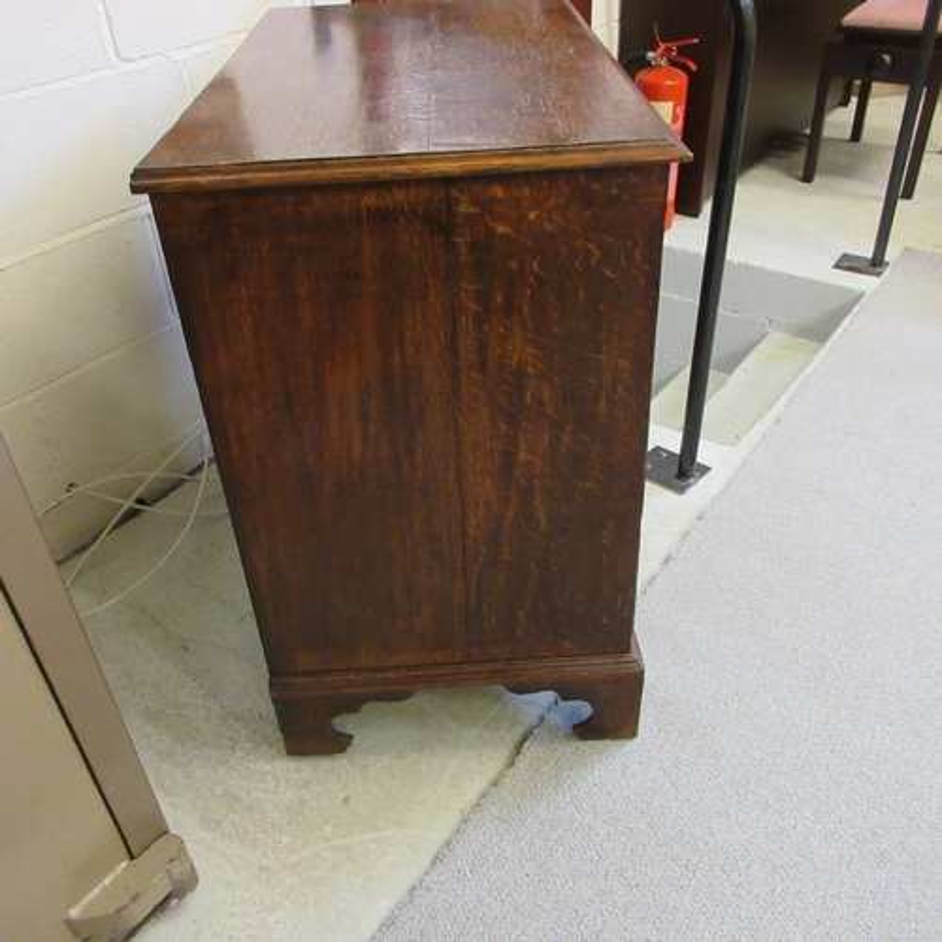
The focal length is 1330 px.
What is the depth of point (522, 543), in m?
1.76
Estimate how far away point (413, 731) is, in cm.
195.5
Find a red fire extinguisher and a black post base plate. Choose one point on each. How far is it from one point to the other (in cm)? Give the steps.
Red fire extinguisher: at (667, 98), depth ~ 304.5 cm
Black post base plate: at (669, 471), depth ~ 237.7 cm
Offset in the image plane ~ 85.8 cm
Depth offset = 304.5 - 237.7 = 66.8 cm
Distance = sqrt(offset in the image plane**2 + depth offset**2) = sqrt(85.8**2 + 66.8**2) = 108.7 cm
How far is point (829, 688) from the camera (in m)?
1.99
